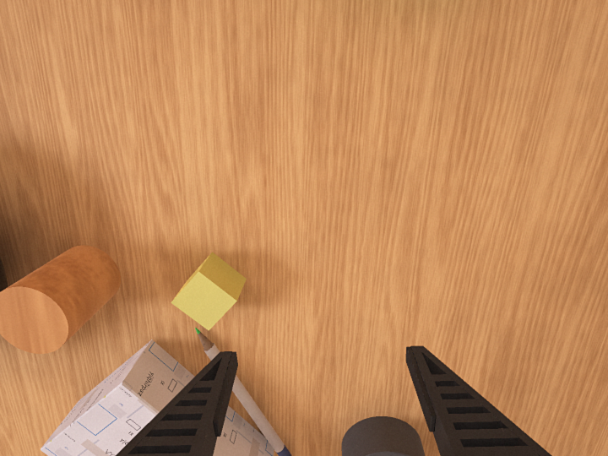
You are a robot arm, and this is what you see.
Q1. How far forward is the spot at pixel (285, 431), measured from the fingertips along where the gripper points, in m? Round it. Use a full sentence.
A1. Measured along the approach axis, the fingertips are short of the spot at pixel (285, 431) by 0.07 m.

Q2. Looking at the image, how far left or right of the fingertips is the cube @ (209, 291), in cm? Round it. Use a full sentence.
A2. Relative to the jaws, the side-to-side position of the cube @ (209, 291) is 6 cm to the left.

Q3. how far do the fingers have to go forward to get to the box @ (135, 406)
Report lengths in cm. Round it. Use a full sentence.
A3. Looking down the gripper's axis, the fingertips are behind the box @ (135, 406) by 4 cm.

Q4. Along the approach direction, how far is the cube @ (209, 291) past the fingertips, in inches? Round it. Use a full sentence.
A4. The along-axis distance from the fingertips to the cube @ (209, 291) works out to 2 in.

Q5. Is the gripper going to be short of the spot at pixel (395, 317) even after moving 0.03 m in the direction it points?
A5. Yes

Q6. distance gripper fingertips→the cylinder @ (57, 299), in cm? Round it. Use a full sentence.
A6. Right now, the cylinder @ (57, 299) is 13 cm from the gripper tips.

